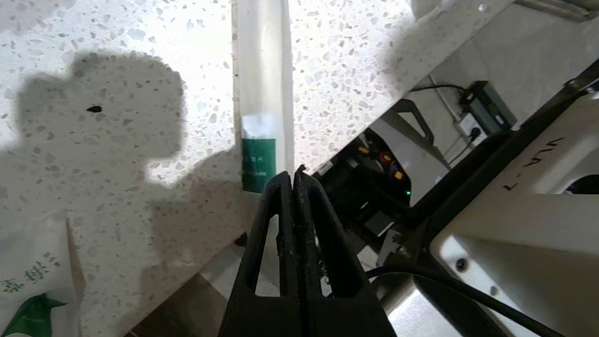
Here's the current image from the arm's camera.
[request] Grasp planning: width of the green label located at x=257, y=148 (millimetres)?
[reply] 17 mm
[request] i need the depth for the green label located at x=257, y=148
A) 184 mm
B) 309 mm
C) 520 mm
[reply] A
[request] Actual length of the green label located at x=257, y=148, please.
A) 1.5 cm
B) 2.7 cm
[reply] B
